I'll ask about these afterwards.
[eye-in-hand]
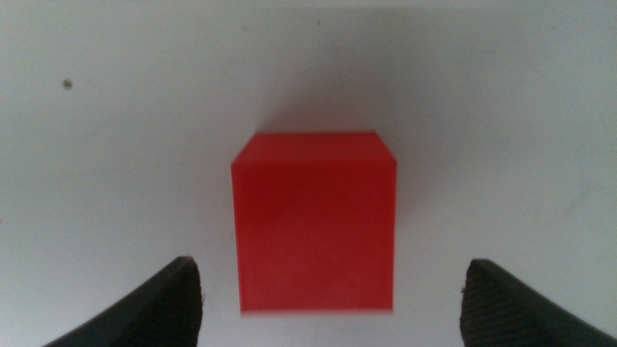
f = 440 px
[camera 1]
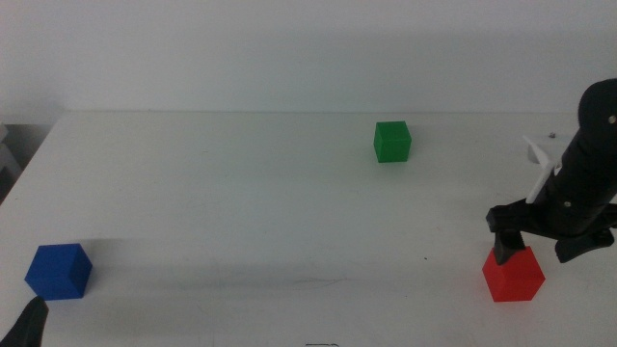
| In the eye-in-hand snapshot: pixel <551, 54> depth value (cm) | 16.9 |
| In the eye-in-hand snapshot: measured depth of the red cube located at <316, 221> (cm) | 13.9 |
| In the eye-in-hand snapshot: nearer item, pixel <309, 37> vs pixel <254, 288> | pixel <254, 288> |
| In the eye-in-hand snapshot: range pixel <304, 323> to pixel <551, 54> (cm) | 15.2 |
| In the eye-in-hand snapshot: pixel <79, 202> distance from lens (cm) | 18.3 |
